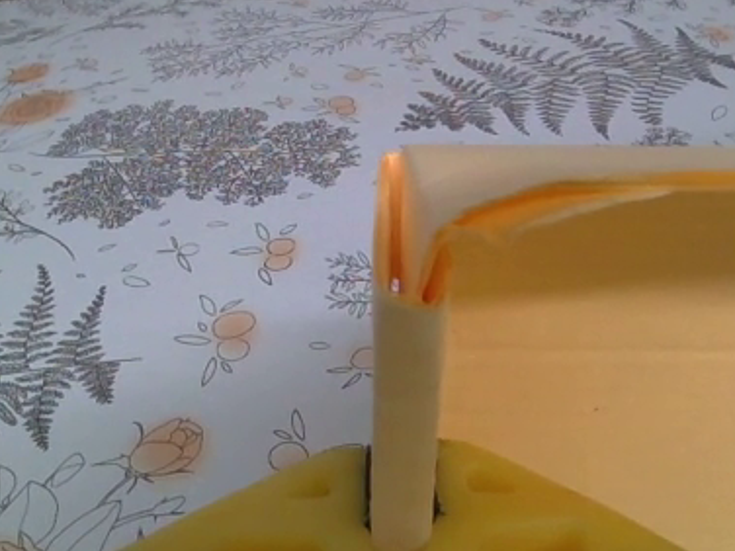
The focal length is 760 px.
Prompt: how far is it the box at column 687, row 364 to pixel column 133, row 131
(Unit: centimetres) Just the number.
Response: 26.4

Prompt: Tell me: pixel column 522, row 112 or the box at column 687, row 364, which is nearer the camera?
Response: box at column 687, row 364

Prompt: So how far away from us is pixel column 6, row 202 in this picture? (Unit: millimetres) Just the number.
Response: 290

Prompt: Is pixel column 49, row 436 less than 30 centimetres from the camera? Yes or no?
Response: yes

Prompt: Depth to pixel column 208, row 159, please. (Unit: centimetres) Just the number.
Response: 30.2

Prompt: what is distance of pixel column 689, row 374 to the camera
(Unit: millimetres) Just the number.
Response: 116

